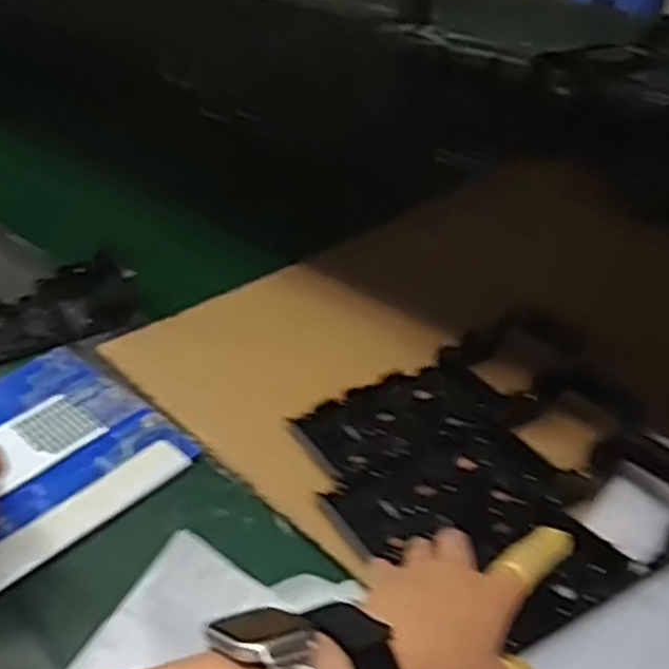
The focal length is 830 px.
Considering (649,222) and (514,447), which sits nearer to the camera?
(514,447)

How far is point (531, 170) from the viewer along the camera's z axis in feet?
2.997

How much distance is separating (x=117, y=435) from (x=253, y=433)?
10.2 centimetres

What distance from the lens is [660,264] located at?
0.859m

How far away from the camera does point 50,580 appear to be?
0.514 metres

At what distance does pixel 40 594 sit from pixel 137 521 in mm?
77

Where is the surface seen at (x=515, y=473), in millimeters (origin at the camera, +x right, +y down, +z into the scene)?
(122, 94, 563)

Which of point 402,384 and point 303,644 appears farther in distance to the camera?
point 402,384

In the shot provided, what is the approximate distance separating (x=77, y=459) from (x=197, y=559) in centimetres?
18.3

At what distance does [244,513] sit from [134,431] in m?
0.115

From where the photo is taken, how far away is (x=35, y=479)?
0.568 m

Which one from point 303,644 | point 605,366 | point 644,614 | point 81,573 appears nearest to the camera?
point 303,644

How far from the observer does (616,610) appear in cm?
46.7

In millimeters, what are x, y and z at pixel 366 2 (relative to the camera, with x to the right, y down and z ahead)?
(61, -644, 1683)

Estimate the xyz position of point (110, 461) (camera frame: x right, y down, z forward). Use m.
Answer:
(-0.162, 0.092, 0.586)

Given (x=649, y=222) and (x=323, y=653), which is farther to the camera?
(x=649, y=222)

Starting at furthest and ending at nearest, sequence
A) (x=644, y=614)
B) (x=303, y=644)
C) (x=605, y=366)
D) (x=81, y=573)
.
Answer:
(x=605, y=366)
(x=81, y=573)
(x=644, y=614)
(x=303, y=644)

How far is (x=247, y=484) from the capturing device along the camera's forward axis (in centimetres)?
56.9

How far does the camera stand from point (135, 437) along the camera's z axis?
1.986 feet

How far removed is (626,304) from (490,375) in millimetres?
283

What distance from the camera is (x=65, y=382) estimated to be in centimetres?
66.5

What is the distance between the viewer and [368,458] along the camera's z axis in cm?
57.3

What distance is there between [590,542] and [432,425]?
0.490ft
